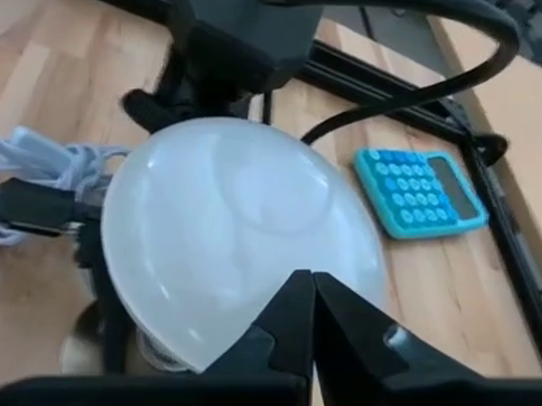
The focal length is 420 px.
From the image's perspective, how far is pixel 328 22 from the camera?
1.992ft

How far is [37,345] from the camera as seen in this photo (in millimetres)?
228

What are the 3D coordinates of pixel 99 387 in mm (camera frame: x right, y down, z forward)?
(-14, 15, 34)

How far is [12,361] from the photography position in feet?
0.72

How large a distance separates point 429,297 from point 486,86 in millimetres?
502

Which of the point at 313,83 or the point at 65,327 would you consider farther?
the point at 313,83

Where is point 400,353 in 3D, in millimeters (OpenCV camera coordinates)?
(20, 23, 64)

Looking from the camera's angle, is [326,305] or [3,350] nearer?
[326,305]

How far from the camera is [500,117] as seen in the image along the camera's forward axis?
0.69 meters

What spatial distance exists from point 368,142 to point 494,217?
188mm

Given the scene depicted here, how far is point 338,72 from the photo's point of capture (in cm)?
51.6

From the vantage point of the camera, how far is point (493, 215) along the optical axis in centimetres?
51.9

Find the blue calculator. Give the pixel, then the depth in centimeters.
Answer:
(420, 191), 44.2 centimeters

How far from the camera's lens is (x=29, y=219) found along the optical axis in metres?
0.20

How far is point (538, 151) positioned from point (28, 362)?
768mm

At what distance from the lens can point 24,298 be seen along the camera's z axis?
23.7 cm

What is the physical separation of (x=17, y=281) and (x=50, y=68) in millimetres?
181

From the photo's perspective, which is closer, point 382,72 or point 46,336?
point 46,336
